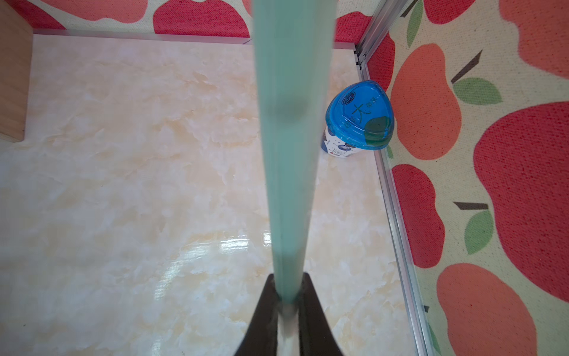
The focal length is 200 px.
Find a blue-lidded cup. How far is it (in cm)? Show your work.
Location: (360, 120)
Edge pixels: (347, 87), (361, 149)
Span in the image = sqrt((361 - 347)**2 + (149 - 87)**2) = 64 px
Actual span ~ 8.8 cm
Depth = focal length * actual span / span in the image = 200 * 8.8 / 64 = 27.5 cm
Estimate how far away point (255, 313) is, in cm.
7.4
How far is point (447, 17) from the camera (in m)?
0.30
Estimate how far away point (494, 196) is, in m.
0.26
